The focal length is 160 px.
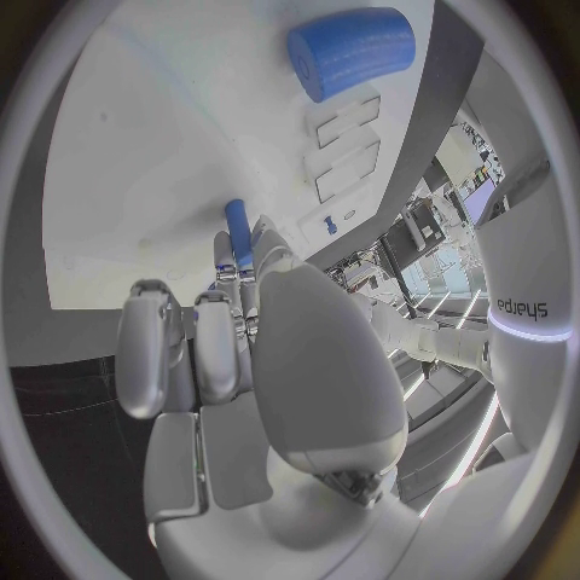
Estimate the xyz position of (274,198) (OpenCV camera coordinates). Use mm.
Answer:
(-11, -71, 150)

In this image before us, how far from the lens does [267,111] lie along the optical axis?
2.95 inches

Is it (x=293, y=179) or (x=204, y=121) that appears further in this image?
(x=293, y=179)

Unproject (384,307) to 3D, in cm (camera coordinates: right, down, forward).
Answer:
(26.1, 3.8, 38.2)

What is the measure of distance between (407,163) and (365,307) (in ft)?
0.81

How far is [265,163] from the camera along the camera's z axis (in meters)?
0.11

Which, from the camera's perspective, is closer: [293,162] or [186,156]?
[186,156]

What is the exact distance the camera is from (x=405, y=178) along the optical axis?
0.23 meters

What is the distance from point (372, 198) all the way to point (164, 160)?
292mm

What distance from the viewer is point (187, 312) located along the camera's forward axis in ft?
0.89

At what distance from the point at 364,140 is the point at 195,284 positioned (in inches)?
9.54

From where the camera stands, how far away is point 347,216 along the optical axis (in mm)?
252

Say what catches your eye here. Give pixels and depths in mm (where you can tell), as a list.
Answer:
- thick cylinder (351,51)
- small blue peg (241,231): 113 mm

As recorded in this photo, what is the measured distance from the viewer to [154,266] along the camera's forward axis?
13.3 cm

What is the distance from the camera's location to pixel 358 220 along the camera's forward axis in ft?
1.00

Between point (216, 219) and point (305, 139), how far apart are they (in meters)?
0.09

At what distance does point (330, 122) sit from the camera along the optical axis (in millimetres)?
87

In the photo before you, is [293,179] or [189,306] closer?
[293,179]
